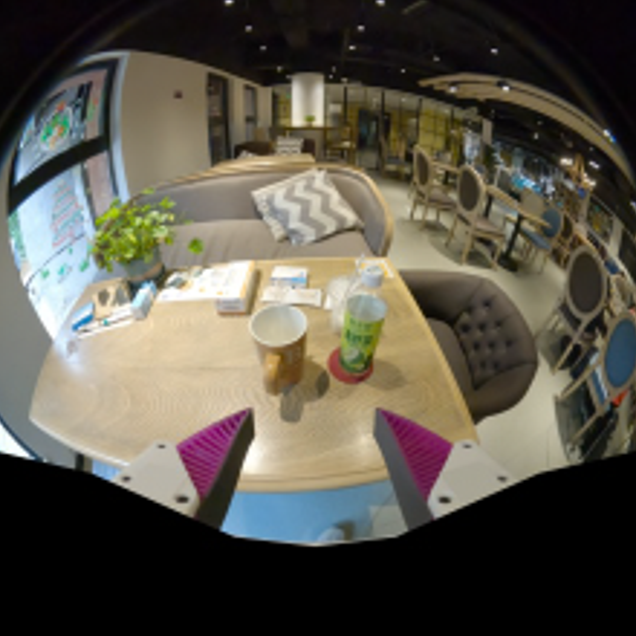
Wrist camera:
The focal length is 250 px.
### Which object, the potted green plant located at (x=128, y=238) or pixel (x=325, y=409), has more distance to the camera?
The potted green plant located at (x=128, y=238).

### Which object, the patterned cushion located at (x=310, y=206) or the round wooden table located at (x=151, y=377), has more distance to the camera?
The patterned cushion.

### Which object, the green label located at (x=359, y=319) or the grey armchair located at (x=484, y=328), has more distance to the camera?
The grey armchair.

